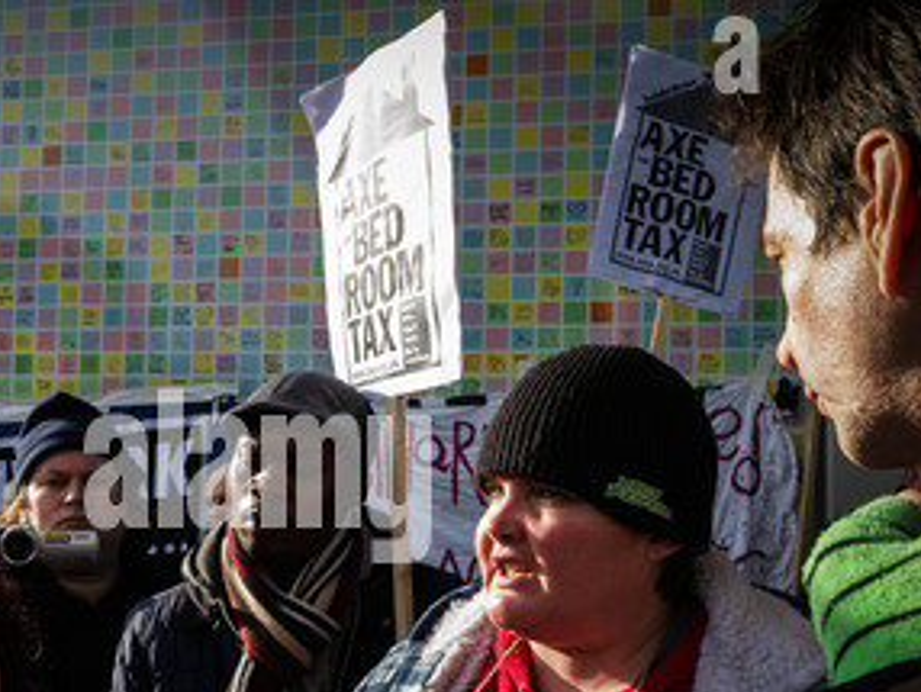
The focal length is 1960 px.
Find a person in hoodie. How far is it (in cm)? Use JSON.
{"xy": [558, 635], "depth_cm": 237.9}
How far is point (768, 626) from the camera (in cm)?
232.3
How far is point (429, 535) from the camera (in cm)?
482.7
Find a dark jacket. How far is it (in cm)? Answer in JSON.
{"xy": [198, 683], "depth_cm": 325.0}
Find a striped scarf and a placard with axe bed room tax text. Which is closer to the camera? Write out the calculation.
Striped scarf: pixel (272, 661), depth ~ 317.8 cm
Placard with axe bed room tax text: pixel (674, 191), depth ~ 360.6 cm
Depths: 317.8 < 360.6
Answer: striped scarf
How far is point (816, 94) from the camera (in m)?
1.853
